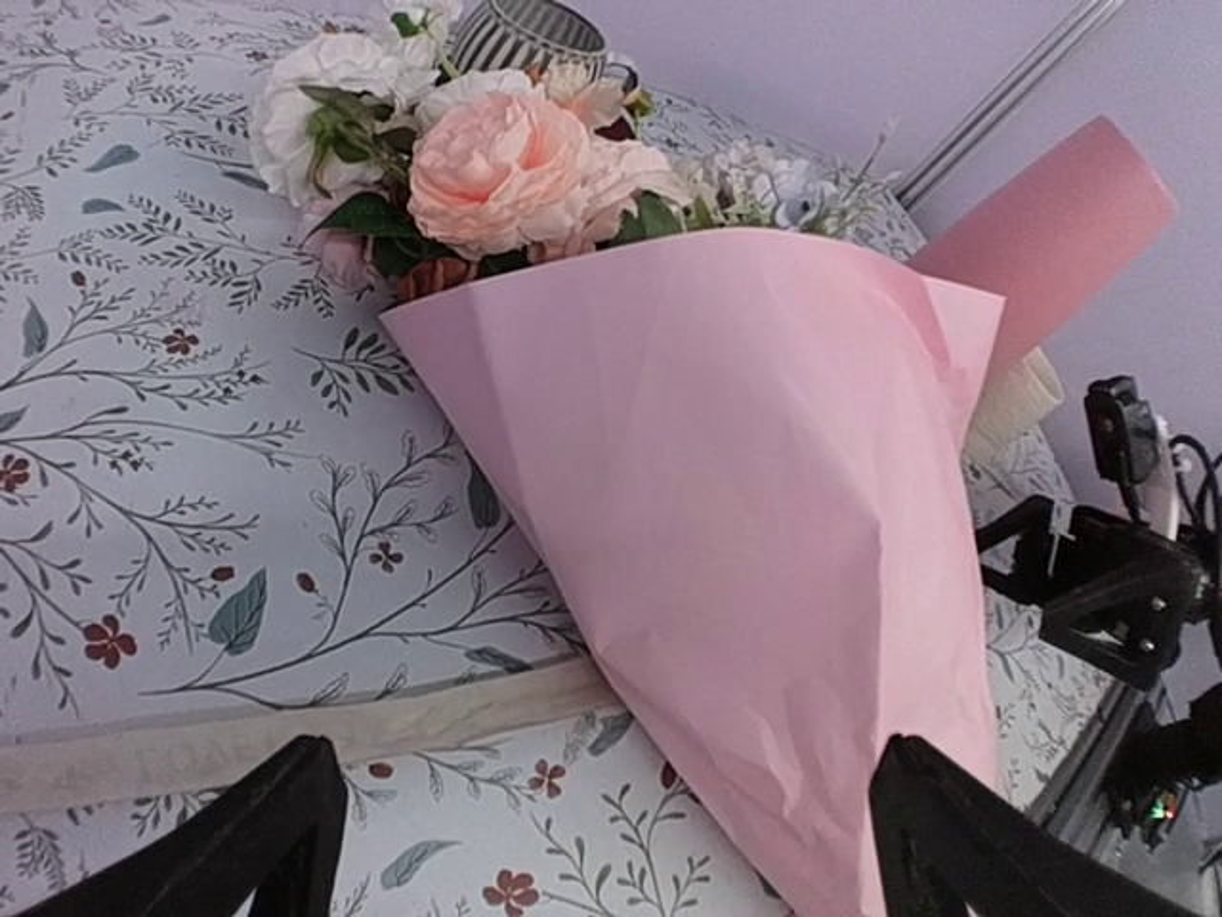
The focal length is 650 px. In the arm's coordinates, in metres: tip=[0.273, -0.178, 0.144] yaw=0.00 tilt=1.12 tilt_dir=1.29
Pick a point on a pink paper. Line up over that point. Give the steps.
Pink paper: pixel (715, 421)
Where the gripper would land: (409, 801)
Gap right in the image ≈ 0.045 m
Gap up in the image ≈ 0.099 m
Image right, in the arm's axes = (cos(yaw), sin(yaw)) = (cos(0.00), sin(0.00)) = (1.000, 0.000)
Image up, in the arm's axes = (-sin(yaw), cos(yaw)) = (0.000, 1.000)
Move = gap right × image right + gap up × image up = 0.045 × (1.000, 0.000) + 0.099 × (0.000, 1.000) = (0.045, 0.099) m
Goal = tip + move = (0.273, -0.178) + (0.045, 0.099) = (0.318, -0.079) m
Distance to move = √(0.045² + 0.099²) = 0.109 m
Already lined up (within 0.02 m)? 0.109 ≥ 0.02, so no
